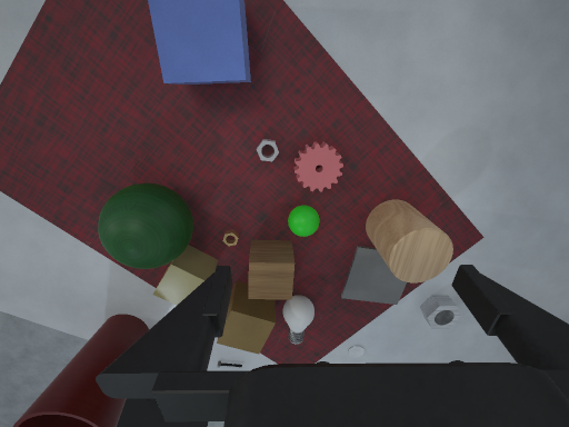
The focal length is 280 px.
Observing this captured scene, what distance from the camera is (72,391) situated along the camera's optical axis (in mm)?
212

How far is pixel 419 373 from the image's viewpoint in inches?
2.54

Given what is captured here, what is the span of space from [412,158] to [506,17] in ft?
0.375

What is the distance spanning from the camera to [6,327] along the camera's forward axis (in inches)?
41.55

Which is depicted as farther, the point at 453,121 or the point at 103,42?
the point at 453,121

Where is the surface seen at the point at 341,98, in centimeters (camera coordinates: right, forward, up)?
(4.5, 22.1, 9.0)

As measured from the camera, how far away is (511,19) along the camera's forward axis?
205 millimetres

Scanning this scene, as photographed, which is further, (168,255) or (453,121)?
(453,121)

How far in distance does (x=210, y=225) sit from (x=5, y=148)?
171 millimetres

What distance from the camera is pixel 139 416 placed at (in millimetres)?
1182

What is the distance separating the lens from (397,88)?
0.723ft

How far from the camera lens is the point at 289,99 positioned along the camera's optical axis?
22.0 centimetres

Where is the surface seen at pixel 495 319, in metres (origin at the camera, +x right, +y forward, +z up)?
(0.076, 0.102, -0.038)

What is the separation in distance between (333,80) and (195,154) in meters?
0.125

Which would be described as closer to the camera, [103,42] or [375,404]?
[375,404]

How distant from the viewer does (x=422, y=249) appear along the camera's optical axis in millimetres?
210

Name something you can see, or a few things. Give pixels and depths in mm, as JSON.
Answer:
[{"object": "ball", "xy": [303, 220], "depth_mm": 233}, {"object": "gear", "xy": [321, 172], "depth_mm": 232}, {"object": "block", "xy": [201, 40], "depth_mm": 160}, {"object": "nut", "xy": [268, 157], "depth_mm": 230}, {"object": "cylinder", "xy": [408, 241], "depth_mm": 206}, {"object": "cube", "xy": [271, 269], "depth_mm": 237}]

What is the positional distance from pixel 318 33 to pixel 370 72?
4.8 cm
